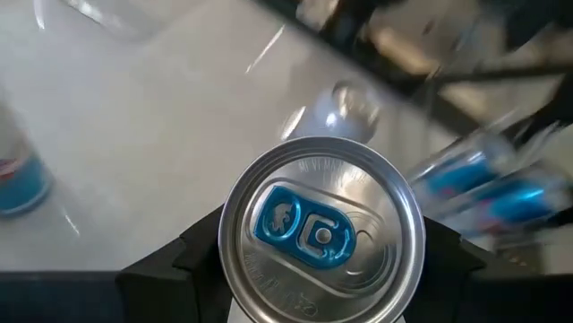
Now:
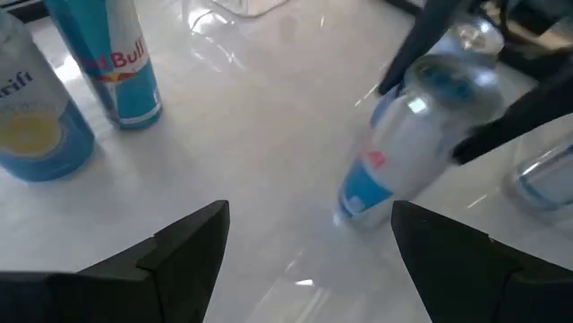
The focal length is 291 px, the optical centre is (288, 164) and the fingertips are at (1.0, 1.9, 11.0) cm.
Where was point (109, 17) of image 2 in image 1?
out of view
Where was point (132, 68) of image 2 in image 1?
[12, 168]
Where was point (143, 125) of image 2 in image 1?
[29, 210]
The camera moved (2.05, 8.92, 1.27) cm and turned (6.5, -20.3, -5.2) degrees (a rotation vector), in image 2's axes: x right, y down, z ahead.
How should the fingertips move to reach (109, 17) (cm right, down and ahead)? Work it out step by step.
Match in image 1: out of view, so can't triangulate
Depth by eye ≈ 18.9 cm
Right of the camera ≈ -11.8 cm
Down from the camera ≈ -9.6 cm
Offset = (right, down, depth) - fingertips = (-11.8, -9.6, 18.9) - (1.0, 1.9, 11.0) = (-12.8, -11.5, 7.9) cm
Between the fingers? no
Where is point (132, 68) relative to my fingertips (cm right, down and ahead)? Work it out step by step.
Match in image 1: (12, 168)
Lens distortion: small
With the camera's turn undone = (12, 168) rotated by (-6.5, 20.3, 5.2) degrees = (162, 181)
Shift in y = 181 - 68 = 113 px
Pixels from centre = 181 - 164 = 17 px
Depth = (focal length * move down - pixels from centre * move ahead) / shift = (291 * 8.92 - 17 * 1.27) / 113 = (2595.72 - 21.59) / 113 = 2574.13 / 113 = 22.8 cm
Right of the camera ≈ -12.4 cm
Down from the camera ≈ -7.6 cm
Offset = (right, down, depth) - fingertips = (-12.4, -7.6, 22.8) - (1.0, 1.9, 11.0) = (-13.4, -9.5, 11.8) cm
Between the fingers? no
